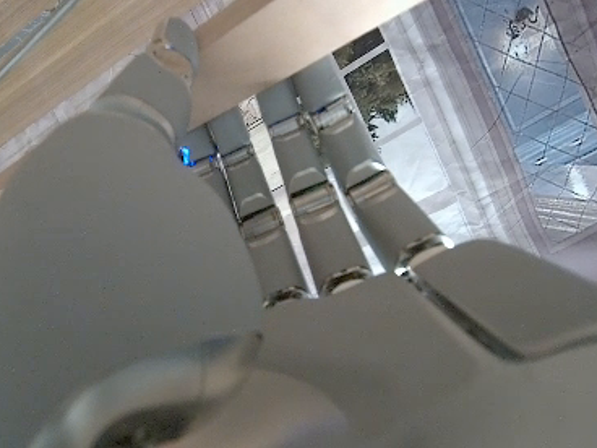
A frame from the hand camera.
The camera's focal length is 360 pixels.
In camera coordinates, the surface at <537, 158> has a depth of 66 centimetres.
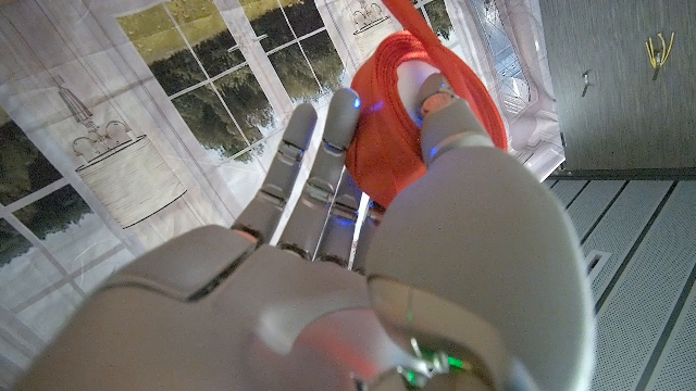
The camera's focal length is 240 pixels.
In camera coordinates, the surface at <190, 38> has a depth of 44 centimetres.
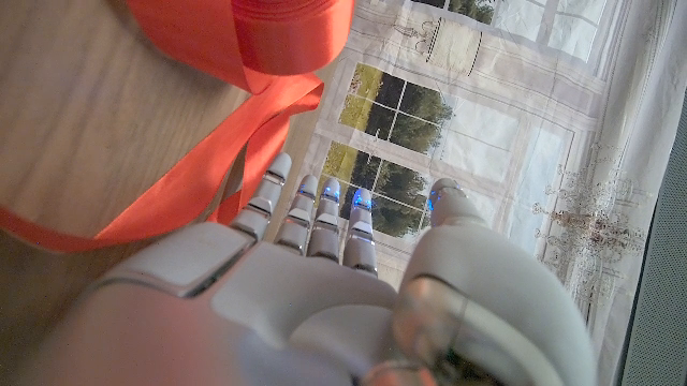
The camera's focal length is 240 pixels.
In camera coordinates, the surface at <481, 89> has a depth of 58 centimetres.
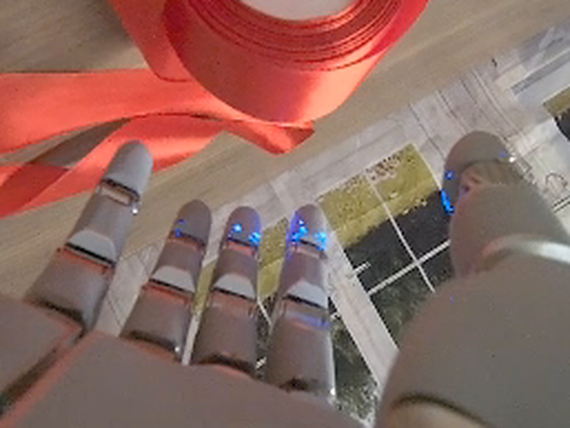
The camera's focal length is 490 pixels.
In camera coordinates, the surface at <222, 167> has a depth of 48 centimetres.
